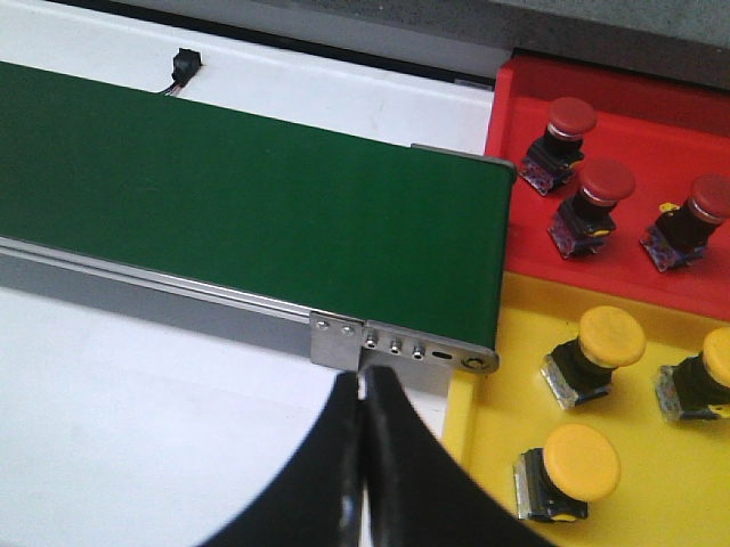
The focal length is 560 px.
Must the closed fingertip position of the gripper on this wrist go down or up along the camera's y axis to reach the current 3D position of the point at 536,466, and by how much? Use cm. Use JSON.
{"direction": "down", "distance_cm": 8.5}

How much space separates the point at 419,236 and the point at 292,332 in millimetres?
114

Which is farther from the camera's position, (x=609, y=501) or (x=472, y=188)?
(x=472, y=188)

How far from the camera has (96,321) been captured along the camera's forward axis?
1.295ft

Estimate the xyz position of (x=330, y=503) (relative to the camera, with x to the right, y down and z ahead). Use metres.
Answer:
(-0.004, 0.030, 0.069)

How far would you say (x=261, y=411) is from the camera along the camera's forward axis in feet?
1.199

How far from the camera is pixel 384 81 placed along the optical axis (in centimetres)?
55.8

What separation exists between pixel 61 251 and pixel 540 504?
31.5cm

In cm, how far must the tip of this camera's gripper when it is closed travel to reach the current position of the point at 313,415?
26.2

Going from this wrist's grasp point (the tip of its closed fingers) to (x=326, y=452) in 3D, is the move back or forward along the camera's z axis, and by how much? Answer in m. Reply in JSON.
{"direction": "back", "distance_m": 0.035}

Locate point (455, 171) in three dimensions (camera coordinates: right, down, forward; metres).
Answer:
(0.067, -0.063, 0.401)

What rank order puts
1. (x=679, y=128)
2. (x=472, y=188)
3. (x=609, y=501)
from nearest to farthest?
(x=609, y=501), (x=472, y=188), (x=679, y=128)

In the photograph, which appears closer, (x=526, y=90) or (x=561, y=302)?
(x=561, y=302)

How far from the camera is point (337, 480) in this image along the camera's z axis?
0.074m

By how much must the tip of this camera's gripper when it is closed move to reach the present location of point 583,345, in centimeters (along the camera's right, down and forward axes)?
(12.4, 1.7, 20.8)

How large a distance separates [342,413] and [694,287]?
1.404ft

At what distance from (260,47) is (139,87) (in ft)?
0.416

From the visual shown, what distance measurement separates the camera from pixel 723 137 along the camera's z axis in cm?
53.3

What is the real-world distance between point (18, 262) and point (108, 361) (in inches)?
4.59

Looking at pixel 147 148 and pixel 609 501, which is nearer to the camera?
pixel 609 501

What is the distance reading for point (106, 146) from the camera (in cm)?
39.3

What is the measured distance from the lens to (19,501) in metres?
0.327

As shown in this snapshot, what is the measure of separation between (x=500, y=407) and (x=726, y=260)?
0.769 feet

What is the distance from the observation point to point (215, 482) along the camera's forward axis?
339 mm

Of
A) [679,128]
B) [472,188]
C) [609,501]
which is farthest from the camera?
[679,128]

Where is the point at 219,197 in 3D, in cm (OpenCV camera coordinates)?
(-9.5, -4.2, 37.5)

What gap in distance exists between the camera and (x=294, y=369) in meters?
0.384
